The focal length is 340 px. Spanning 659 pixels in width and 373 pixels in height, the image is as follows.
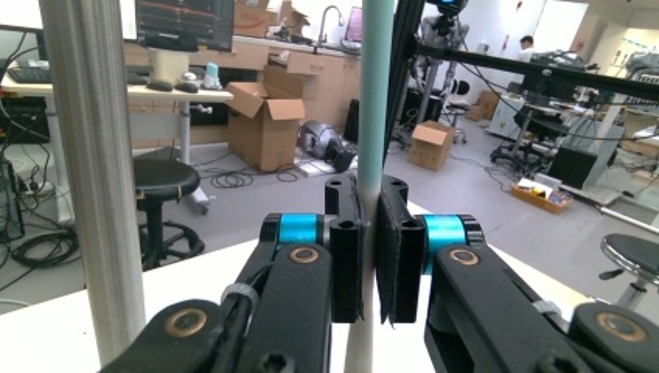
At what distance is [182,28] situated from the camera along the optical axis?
5.392ft

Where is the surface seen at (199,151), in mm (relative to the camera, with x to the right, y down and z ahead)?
(-996, -266, 2582)

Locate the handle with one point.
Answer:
(376,94)

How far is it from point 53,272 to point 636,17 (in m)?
5.965

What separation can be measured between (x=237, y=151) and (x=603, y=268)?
2546mm

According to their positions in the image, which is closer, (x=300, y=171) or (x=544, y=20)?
(x=300, y=171)

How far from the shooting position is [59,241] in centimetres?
142.2

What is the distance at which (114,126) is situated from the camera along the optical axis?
10.7cm

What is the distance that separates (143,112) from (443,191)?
7.019 ft

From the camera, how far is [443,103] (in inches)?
158.91

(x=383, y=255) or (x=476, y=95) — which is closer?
(x=383, y=255)

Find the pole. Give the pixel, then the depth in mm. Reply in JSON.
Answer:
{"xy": [97, 179], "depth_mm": 109}

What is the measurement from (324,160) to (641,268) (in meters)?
2.031

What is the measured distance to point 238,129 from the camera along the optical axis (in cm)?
253.4

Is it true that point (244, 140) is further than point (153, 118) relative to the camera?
Yes

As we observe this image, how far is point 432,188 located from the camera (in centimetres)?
267.5

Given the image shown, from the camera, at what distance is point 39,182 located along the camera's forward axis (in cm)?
178.3

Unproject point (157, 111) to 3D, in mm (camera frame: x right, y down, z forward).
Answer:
(-975, -426, 1904)

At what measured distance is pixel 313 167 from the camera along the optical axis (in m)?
2.644
